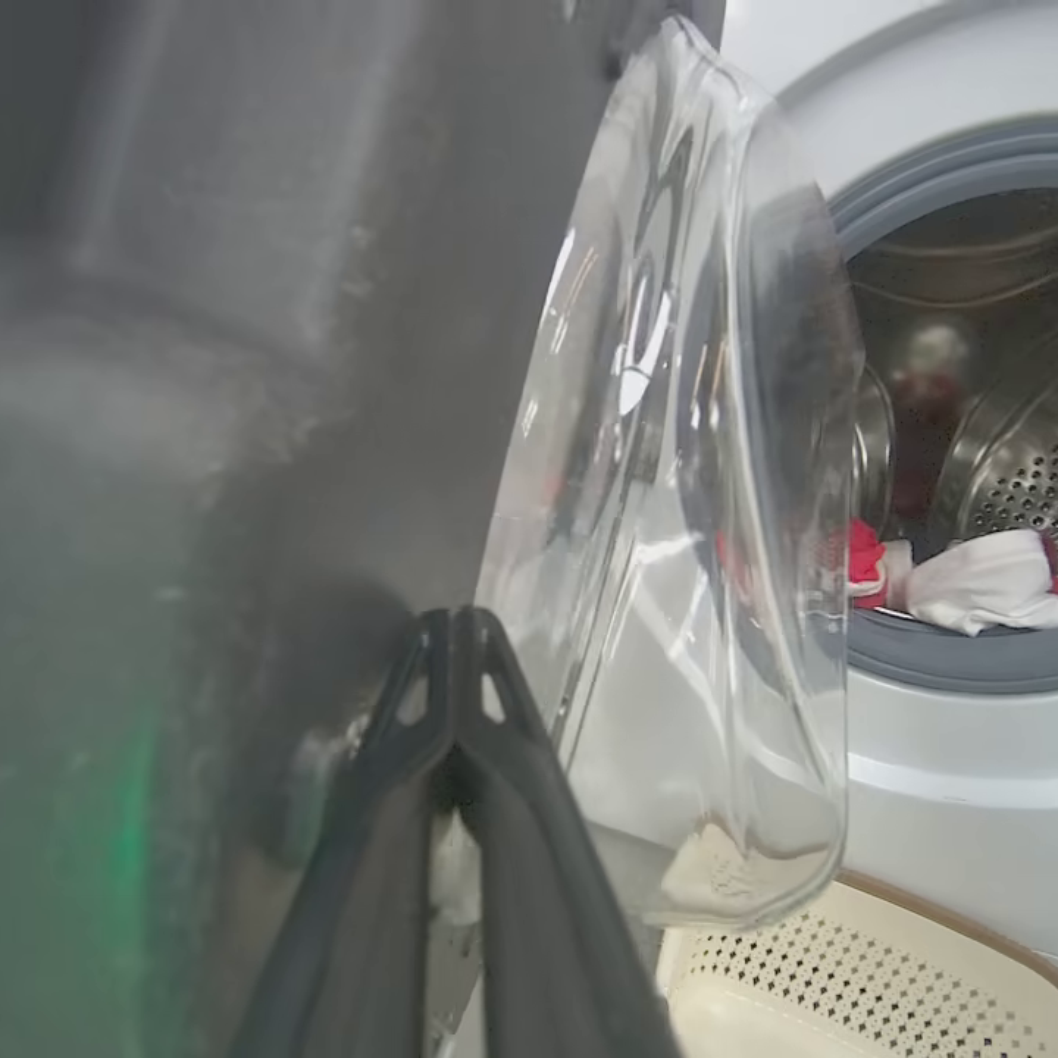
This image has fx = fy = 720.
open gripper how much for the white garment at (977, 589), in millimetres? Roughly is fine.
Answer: 63 mm.
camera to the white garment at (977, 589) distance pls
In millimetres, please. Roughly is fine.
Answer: 506 mm.
